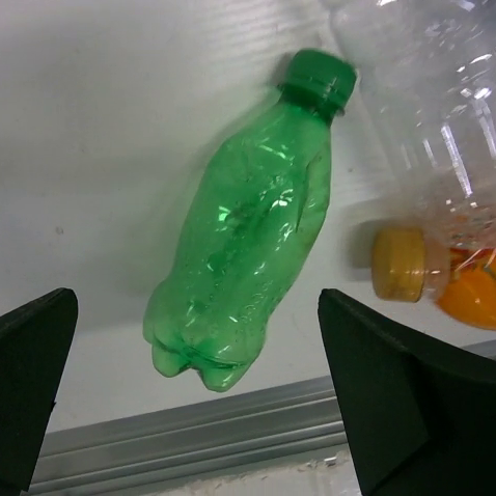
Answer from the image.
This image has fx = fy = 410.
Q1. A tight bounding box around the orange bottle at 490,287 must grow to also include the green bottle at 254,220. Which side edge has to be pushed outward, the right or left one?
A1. left

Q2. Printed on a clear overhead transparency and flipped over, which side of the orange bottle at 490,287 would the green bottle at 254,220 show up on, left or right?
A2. right

